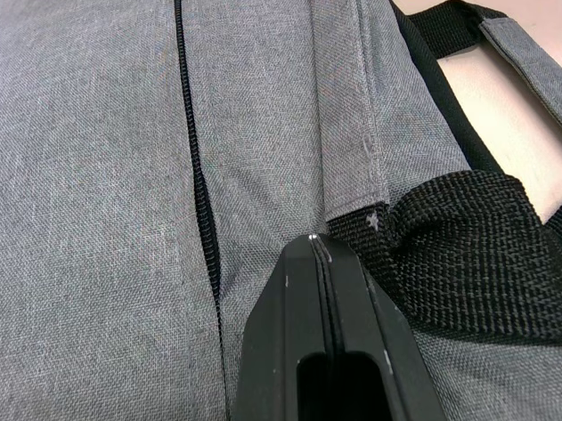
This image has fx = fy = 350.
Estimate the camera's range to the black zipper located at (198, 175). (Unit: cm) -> 10.6 centimetres
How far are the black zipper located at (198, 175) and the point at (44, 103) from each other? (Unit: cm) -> 6.8 centimetres
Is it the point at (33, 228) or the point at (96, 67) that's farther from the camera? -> the point at (96, 67)
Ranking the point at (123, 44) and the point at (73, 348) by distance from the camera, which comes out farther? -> the point at (123, 44)
